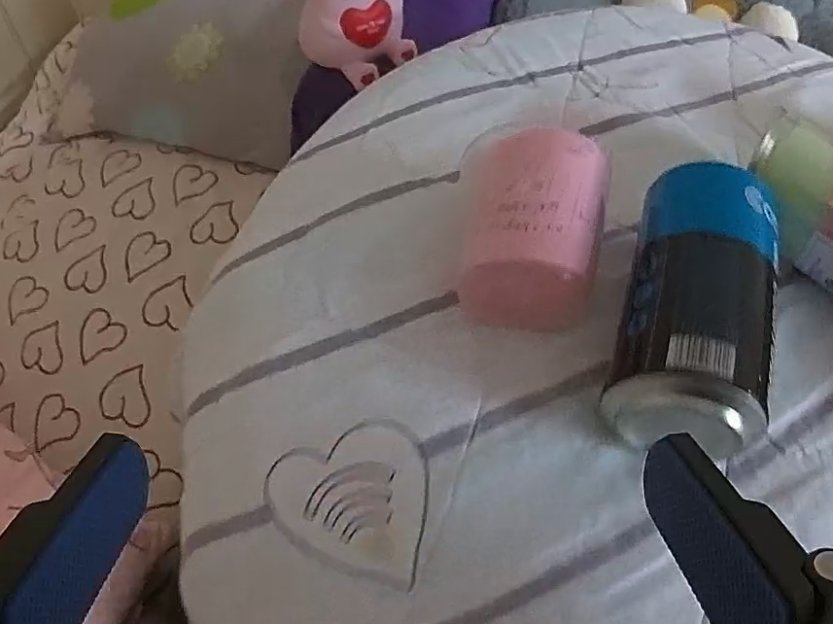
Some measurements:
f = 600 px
If the photo were rotated 180 degrees, which side would the pink cup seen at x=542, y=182 end up on, left or right?
Left
To centre the pink cup by extending the frame, which side should I extend, left or right?
Right
